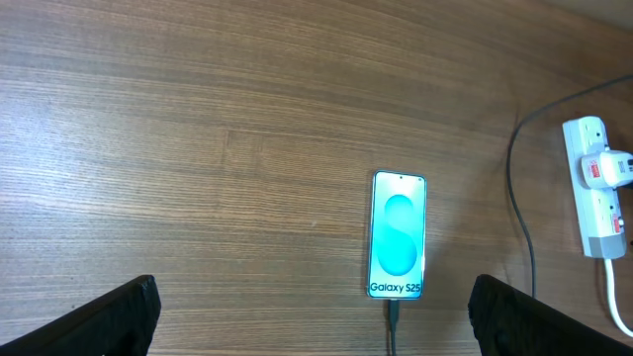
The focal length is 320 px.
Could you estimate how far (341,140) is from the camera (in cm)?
38.0

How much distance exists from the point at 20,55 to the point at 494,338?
1.379 ft

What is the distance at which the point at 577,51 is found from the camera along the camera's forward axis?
51.9 cm

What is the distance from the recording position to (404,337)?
1.219 feet

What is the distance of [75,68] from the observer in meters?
0.310

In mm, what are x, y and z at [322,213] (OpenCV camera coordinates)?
(6, 38, 362)

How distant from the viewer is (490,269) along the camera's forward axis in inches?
16.41

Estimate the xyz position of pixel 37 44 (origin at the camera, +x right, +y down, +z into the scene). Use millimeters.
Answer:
(-267, -128, 303)

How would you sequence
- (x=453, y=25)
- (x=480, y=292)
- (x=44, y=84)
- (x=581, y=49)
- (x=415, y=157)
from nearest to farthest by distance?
(x=480, y=292) → (x=44, y=84) → (x=415, y=157) → (x=453, y=25) → (x=581, y=49)

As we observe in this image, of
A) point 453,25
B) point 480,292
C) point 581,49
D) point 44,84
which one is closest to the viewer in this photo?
point 480,292

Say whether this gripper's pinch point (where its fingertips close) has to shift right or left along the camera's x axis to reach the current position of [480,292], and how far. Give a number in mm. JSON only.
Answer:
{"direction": "right", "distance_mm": 47}

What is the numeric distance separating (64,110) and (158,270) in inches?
6.98

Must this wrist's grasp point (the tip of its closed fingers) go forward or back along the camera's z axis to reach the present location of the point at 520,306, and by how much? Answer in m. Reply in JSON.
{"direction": "back", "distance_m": 0.022}

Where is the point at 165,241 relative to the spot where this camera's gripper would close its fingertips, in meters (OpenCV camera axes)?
(-0.148, 0.028, 0.218)

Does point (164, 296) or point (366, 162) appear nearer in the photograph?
point (164, 296)

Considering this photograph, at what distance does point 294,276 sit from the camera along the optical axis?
13.54 inches

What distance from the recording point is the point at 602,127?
18.63 inches

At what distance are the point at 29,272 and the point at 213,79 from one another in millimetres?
246

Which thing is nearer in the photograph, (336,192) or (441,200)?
(336,192)

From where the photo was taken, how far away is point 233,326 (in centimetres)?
32.1

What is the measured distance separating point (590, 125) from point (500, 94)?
0.468 ft

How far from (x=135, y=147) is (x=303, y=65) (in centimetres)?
20.3

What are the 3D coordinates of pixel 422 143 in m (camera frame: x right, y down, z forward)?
(0.135, -0.045, 0.411)

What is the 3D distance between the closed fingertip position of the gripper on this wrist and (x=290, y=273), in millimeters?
259

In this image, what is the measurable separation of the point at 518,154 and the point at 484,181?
3.04 inches

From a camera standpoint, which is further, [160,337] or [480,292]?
[160,337]

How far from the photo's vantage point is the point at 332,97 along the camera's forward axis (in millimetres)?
384
